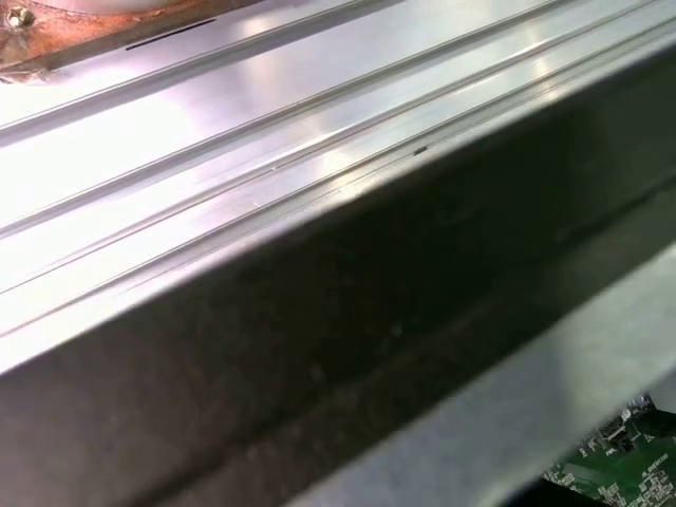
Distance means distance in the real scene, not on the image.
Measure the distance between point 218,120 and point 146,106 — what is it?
32 mm

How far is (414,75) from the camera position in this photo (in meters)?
0.213

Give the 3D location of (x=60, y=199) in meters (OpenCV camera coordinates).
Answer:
(-0.115, -0.025, 0.174)

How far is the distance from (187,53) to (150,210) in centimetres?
7.9

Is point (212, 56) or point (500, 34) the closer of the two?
point (212, 56)

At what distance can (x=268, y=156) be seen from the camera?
0.193m

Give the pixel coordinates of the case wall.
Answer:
(350, 317)

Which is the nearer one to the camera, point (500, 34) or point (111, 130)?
point (111, 130)

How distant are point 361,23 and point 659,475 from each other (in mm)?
261

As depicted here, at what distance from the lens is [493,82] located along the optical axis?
220 mm

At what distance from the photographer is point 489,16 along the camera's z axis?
0.748 feet

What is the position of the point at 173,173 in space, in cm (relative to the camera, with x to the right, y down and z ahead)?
(-7.1, -3.7, 18.4)

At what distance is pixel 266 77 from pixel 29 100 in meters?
0.103

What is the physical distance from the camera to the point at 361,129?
20.3 centimetres

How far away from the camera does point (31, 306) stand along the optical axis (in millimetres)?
164

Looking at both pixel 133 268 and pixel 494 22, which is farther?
pixel 494 22

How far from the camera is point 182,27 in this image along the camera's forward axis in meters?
0.196

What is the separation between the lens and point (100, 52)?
0.186 meters
